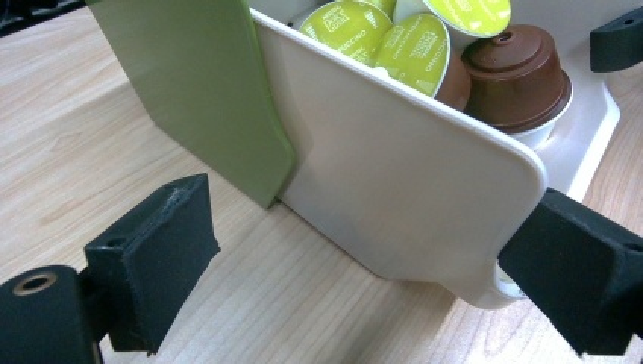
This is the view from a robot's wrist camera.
Input: Give me the range from the camera to the tray wall located at <395, 175>. (in mm)
Output: About 93 mm
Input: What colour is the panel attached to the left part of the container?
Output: The panel is olive green.
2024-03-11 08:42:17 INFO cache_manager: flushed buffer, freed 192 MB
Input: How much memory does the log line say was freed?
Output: The log line says 192 MB was freed.
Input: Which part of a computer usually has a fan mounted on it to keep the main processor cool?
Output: The heat sink
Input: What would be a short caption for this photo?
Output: Coffee pods in an open container
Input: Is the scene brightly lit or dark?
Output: The scene is brightly lit.
